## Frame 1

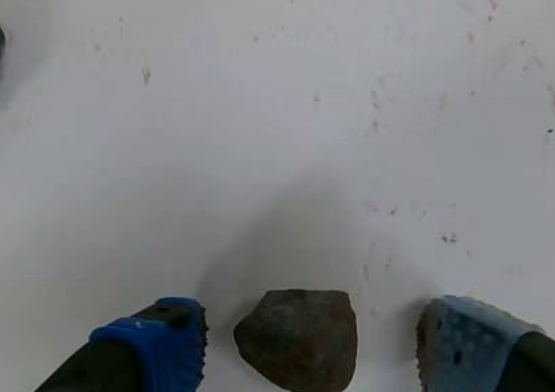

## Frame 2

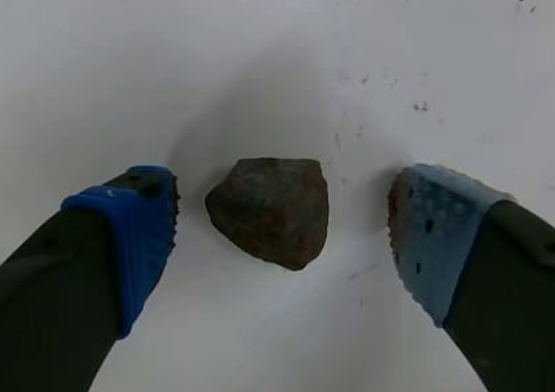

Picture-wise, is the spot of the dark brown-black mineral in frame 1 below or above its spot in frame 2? below
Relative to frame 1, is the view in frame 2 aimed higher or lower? lower
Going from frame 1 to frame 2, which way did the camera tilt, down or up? down
